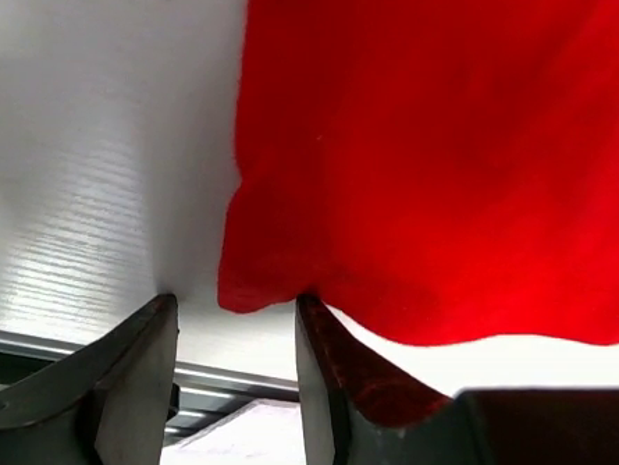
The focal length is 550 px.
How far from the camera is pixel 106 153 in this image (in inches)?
3.87

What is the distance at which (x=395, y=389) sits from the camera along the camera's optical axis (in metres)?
0.083

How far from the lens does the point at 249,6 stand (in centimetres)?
7.7

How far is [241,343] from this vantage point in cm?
17.2

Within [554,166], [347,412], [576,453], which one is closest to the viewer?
[576,453]

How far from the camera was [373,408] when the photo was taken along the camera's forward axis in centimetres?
7.3

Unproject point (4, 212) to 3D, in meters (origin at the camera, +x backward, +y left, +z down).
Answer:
(-0.111, 0.065, -0.004)

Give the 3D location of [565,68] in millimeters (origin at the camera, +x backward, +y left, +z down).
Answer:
(-91, -40, -26)

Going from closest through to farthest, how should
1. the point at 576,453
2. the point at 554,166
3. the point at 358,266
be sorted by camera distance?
the point at 576,453 → the point at 554,166 → the point at 358,266

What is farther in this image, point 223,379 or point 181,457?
point 181,457

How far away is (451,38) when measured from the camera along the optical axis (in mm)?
85

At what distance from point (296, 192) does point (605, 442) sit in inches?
3.22

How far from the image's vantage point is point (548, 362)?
0.644ft

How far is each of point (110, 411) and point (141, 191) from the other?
46mm

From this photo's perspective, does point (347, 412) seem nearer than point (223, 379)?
Yes

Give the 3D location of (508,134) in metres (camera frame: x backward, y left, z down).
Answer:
(-0.103, -0.036, -0.018)

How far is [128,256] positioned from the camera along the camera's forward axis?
5.02 inches

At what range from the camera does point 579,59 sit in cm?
9.0

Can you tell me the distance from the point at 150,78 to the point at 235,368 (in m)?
0.126

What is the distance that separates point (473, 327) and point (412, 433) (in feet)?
0.416

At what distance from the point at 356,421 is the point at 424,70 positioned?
0.182 ft

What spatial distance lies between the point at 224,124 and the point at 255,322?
0.258ft

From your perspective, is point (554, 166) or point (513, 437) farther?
point (554, 166)
